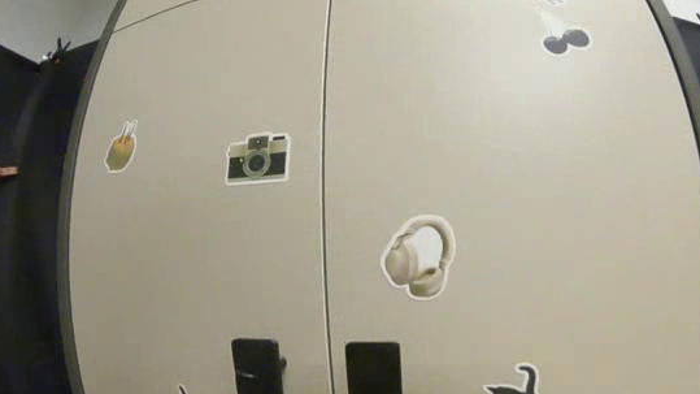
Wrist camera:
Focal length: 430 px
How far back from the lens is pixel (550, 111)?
24.1 cm.
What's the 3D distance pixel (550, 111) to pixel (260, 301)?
That's roughly 23.6 cm.
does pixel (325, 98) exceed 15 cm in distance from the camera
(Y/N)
Y.
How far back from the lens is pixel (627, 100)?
Estimated at 22.7 cm.
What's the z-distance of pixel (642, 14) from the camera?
The camera is 23.6 cm from pixel (642, 14).
